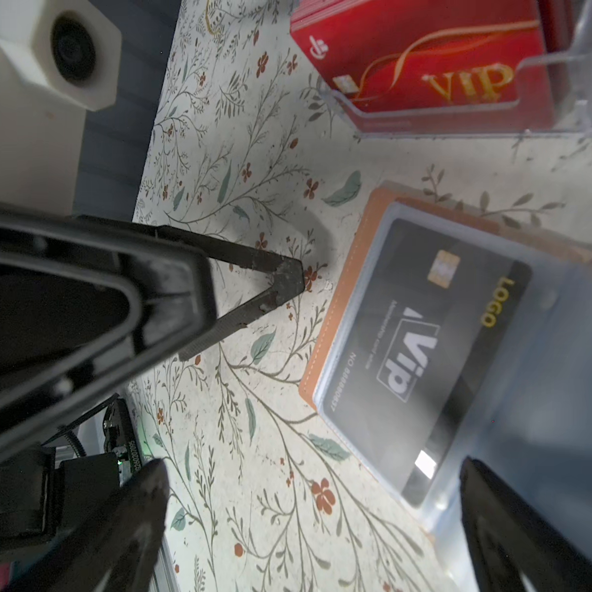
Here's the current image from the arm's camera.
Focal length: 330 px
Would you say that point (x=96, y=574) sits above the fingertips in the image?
no
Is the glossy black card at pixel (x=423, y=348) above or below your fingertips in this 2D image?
above
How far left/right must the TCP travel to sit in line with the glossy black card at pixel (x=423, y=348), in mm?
40 to the right
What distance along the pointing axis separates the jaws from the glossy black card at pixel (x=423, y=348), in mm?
35
